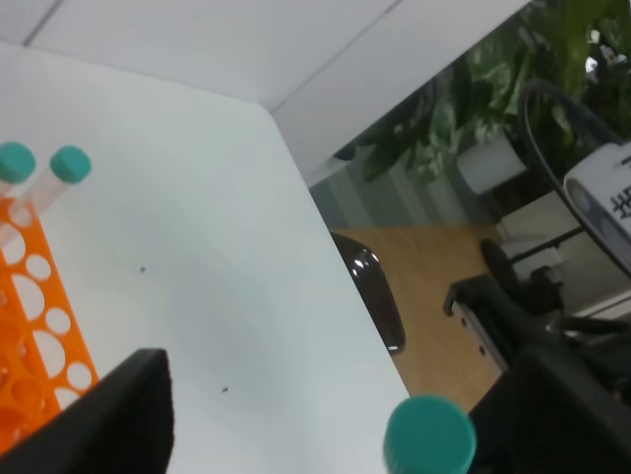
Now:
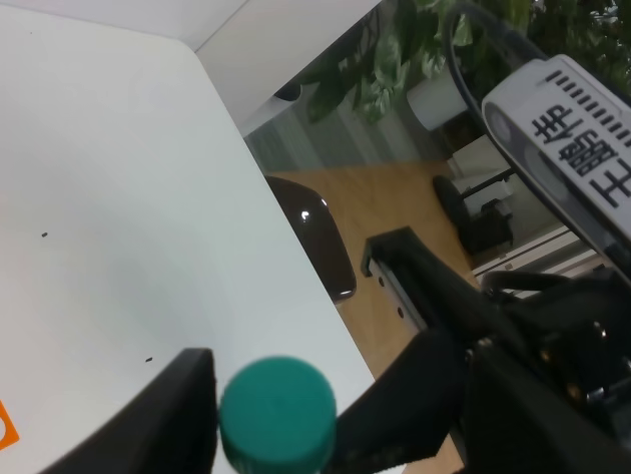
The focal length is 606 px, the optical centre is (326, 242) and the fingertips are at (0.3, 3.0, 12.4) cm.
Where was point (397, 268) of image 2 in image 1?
[478, 309]
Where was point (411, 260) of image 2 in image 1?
[491, 303]
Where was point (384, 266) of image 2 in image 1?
[465, 307]
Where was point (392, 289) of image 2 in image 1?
[474, 329]
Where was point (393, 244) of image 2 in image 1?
[474, 287]
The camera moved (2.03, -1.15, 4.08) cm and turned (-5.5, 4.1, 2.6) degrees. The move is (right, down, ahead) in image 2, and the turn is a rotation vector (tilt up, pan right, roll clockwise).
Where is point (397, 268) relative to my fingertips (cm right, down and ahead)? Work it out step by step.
In image 1: (478, 309)
Lens distortion: small
With the camera's turn undone = (478, 309) rotated by (5.5, -4.1, -2.6) degrees = (433, 244)
Parallax in x = 433 - 397 = 36 px
Pixels from centre = 433 - 326 = 107 px
Depth = (focal length * move right - pixels from centre * move ahead) / parallax = (606 * 2.03 - 107 * 4.08) / 36 = (1230.18 - 436.56) / 36 = 793.62 / 36 = 22.0 cm
Right of the camera = (x - centre x) * depth / focal length = (397 - 326) * 22.0 / 606 = 2.6 cm
Down from the camera = (y - centre y) * depth / focal length = (268 - 242) * 22.0 / 606 = 0.9 cm
From the fingertips = (right, down, depth) - fingertips = (2.6, 0.9, 22.0) - (0.3, 3.0, 12.4) = (2.3, -2.1, 9.6) cm
Is that point where the fingertips would close? no
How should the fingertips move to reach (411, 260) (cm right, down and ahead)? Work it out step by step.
In image 1: (491, 303)
Lens distortion: small
With the camera's turn undone = (491, 303) rotated by (5.5, -4.1, -2.6) degrees = (446, 238)
Parallax in x = 446 - 411 = 35 px
Pixels from centre = 446 - 326 = 120 px
Depth = (focal length * move right - pixels from centre * move ahead) / parallax = (606 * 2.03 - 120 * 4.08) / 35 = (1230.18 - 489.6) / 35 = 740.58 / 35 = 21.2 cm
Right of the camera = (x - centre x) * depth / focal length = (411 - 326) * 21.2 / 606 = 3.0 cm
Down from the camera = (y - centre y) * depth / focal length = (260 - 242) * 21.2 / 606 = 0.6 cm
From the fingertips = (right, down, depth) - fingertips = (3.0, 0.6, 21.2) - (0.3, 3.0, 12.4) = (2.7, -2.4, 8.8) cm
Is that point where the fingertips would close? no
